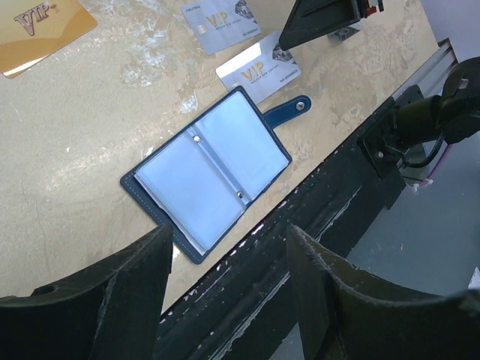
Distance check: which is farther from the gripper's fingertips, the silvery VIP card at column 220, row 22 or the gold card at column 35, row 28? Format: JSON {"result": "silvery VIP card"}
To reach where the gold card at column 35, row 28 sits, must the silvery credit card at column 264, row 67 move closer to the camera or farther from the camera? Format: JSON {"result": "closer"}
If the robot picked up the gold card at column 35, row 28, would it need to carry it left or right to reach the silvery credit card at column 264, row 67? Format: JSON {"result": "right"}
